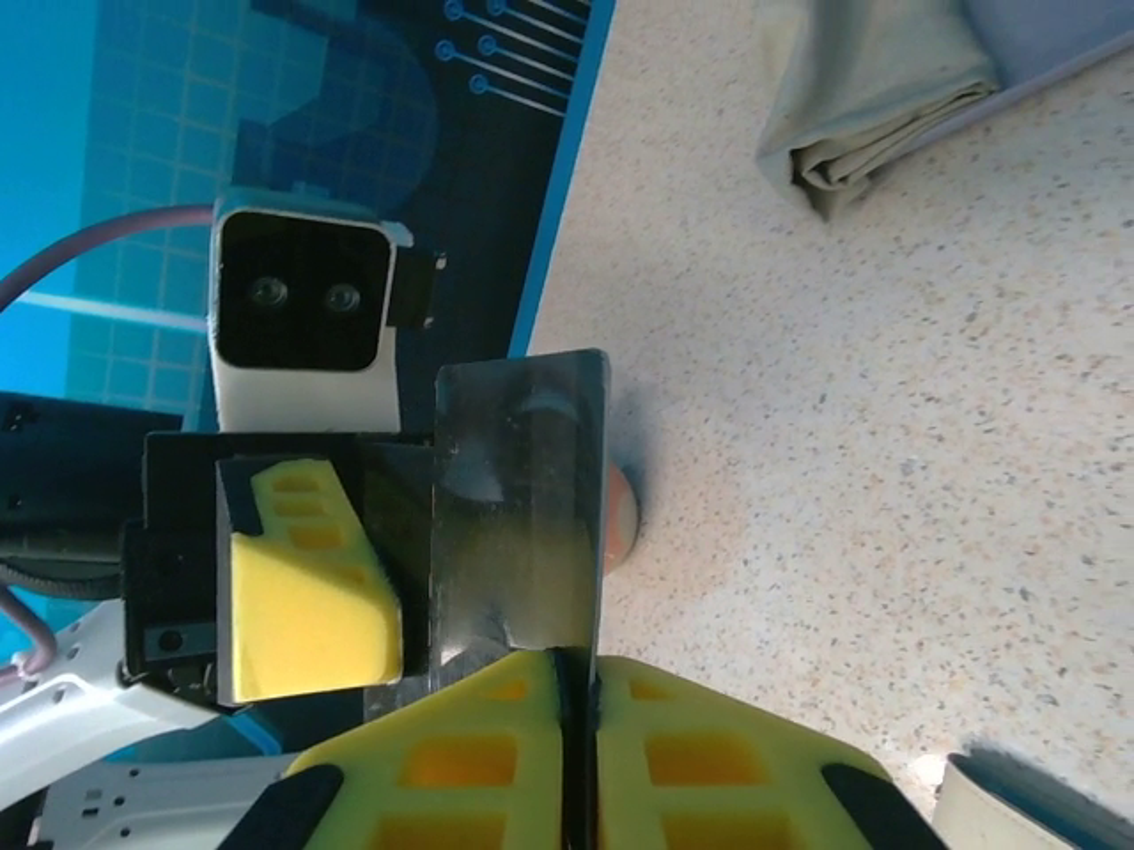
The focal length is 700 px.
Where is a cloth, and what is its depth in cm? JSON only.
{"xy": [876, 69], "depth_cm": 33.6}
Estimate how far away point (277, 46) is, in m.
0.613
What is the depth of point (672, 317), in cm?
50.0
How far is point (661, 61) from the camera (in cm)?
55.4
